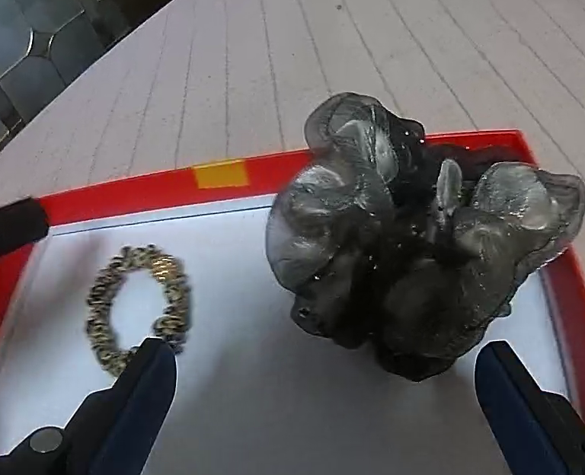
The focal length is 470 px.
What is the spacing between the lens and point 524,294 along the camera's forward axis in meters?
0.163

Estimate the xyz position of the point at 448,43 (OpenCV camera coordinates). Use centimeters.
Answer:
(10.5, -13.3, 28.7)

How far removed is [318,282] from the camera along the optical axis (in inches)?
5.03

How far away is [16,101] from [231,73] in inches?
22.97

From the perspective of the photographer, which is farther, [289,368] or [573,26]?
[573,26]

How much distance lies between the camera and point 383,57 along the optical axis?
296 mm

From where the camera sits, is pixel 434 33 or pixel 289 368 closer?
pixel 289 368

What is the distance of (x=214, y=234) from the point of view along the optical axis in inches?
8.72

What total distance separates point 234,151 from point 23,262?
0.479 feet

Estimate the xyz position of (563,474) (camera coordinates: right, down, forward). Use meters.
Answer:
(0.046, 0.042, 0.063)

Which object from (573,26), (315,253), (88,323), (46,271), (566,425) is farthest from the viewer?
(573,26)

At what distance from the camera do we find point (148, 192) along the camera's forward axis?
0.234m

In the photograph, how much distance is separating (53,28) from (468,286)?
0.862 metres

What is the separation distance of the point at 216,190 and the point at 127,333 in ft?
0.264

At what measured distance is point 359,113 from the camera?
0.453 feet

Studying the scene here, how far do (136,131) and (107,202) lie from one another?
0.104 m

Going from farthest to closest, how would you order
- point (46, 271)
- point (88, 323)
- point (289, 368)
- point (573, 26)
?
point (573, 26), point (46, 271), point (88, 323), point (289, 368)

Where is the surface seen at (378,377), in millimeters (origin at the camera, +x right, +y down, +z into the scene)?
(30, 50, 158)

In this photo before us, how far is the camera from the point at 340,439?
0.483 ft

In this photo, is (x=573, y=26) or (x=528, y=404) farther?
(x=573, y=26)

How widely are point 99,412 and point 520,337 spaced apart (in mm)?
140

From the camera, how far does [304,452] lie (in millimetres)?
147

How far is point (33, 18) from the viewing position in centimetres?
67.1
